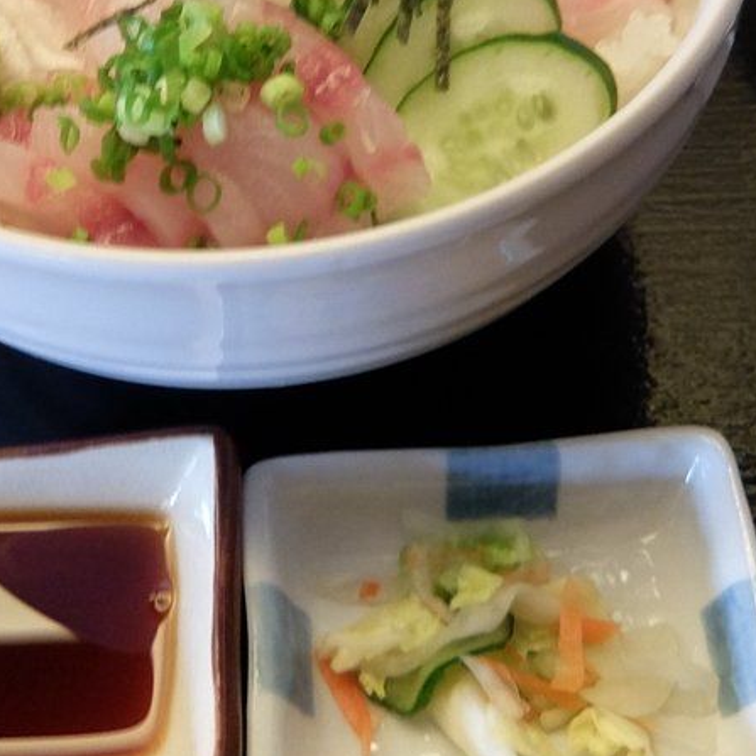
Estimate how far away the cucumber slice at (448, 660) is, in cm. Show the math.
Edge pixels: (372, 699), (511, 622)
Real span ≈ 2.4 cm
Apparent span = √((511 − 372)² + (699 − 622)²) = 159 px
Focal length ≈ 1760 px
Distance = focal length × real span ÷ apparent span = 1760 × 2.4 ÷ 159 = 26.6 cm
